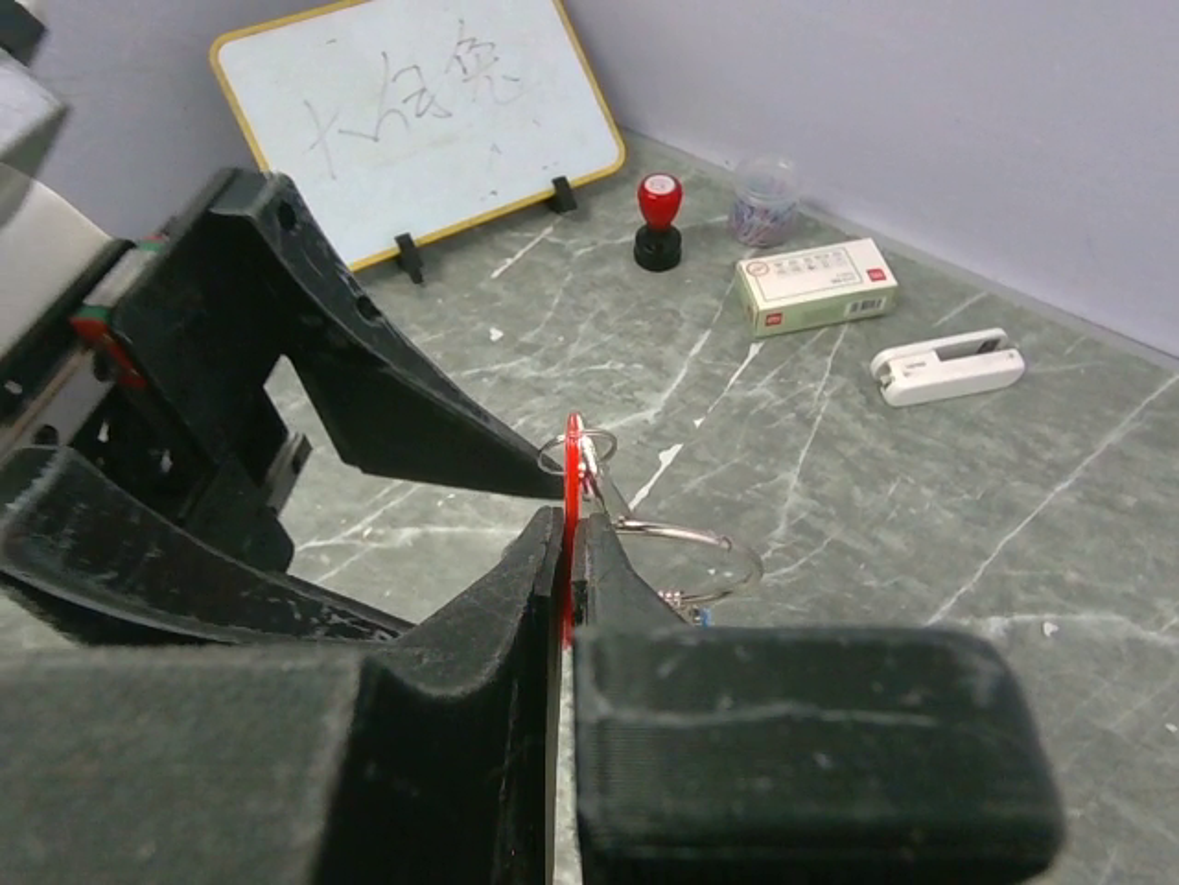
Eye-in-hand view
<question>How long does the white box measure from end to end, in millimeters? Just the number.</question>
<answer>115</answer>
<question>How long does the small white clip measure from end to end, in millimeters? Just the number.</question>
<answer>103</answer>
<question>What's the minimum gripper opening that fits around the white box, in millimeters? Just the number.</question>
<answer>61</answer>
<question>Quick check: the small white clip wider than 24mm?</question>
<answer>yes</answer>
<question>Estimate how far the small white clip at 968,364 lies from the white box at 829,284 in the physical scene. Give it in millimeters. Just the number.</question>
<answer>115</answer>
<question>I'd like the distance from the camera to the small white clip. Give it in millimeters. Just the number.</question>
<answer>520</answer>
